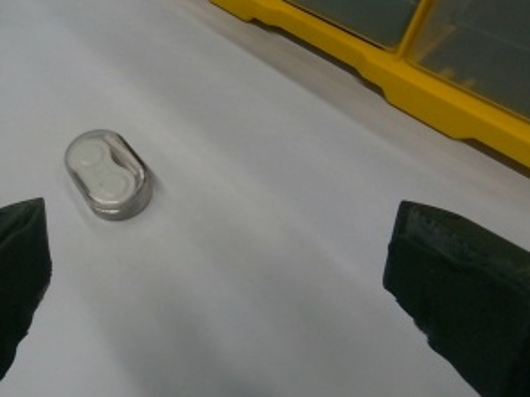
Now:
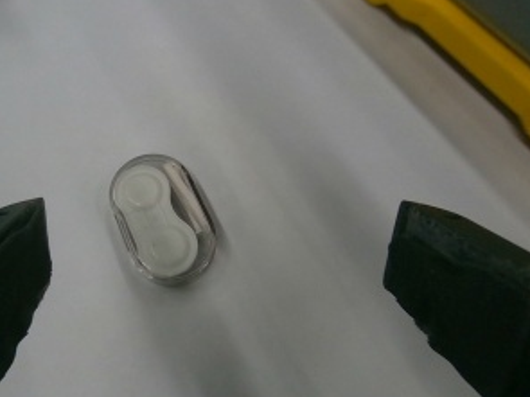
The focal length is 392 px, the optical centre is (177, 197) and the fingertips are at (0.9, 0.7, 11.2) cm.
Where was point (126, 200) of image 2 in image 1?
[78, 162]
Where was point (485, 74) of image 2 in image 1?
[326, 45]
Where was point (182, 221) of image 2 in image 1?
[121, 168]
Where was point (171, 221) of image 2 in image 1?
[113, 169]
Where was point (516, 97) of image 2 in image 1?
[349, 55]
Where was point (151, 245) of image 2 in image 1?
[100, 186]
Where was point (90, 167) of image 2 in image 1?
[49, 155]
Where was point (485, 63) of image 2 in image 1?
[324, 38]
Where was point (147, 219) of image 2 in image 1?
[94, 171]
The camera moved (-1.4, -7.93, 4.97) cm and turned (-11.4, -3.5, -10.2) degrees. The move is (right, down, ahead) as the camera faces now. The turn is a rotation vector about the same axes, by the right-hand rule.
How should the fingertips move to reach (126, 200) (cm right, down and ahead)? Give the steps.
In image 1: (78, 162)
Lens distortion: small
With the camera's turn undone = (78, 162) rotated by (11.4, 3.5, 10.2) degrees = (114, 67)
Disparity in y = 67 - 200 = -133 px
Pixels from centre = 67 - 197 = -130 px
Depth = (focal length · move down - pixels from centre · move ahead) / disparity = (392 · (-7.93) - (-130) · 4.97) / (-133) = (-3108.56 - (-646.1)) / (-133) = -2462.46 / (-133) = 18.5 cm
Right of the camera = (x - centre x) · depth / focal length = (126 - 177) · 18.5 / 392 = -2.4 cm
Down from the camera = (y - centre y) · depth / focal length = (200 - 197) · 18.5 / 392 = 0.1 cm
Offset = (right, down, depth) - fingertips = (-2.4, 0.1, 18.5) - (0.9, 0.7, 11.2) = (-3.3, -0.6, 7.3) cm
Between the fingers? no
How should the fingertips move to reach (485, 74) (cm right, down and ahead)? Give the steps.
In image 1: (326, 45)
Lens distortion: small
With the camera's turn undone = (326, 45) rotated by (11.4, 3.5, 10.2) degrees = (406, -23)
Disparity in y = -23 - 74 = -97 px
Pixels from centre = -23 - 197 = -220 px
Depth = (focal length · move down - pixels from centre · move ahead) / disparity = (392 · (-7.93) - (-220) · 4.97) / (-97) = (-3108.56 - (-1093.4)) / (-97) = -2015.16 / (-97) = 20.8 cm
Right of the camera ≈ 16.6 cm
Down from the camera ≈ -6.6 cm
Offset = (right, down, depth) - fingertips = (16.6, -6.6, 20.8) - (0.9, 0.7, 11.2) = (15.7, -7.3, 9.6) cm
Between the fingers? no
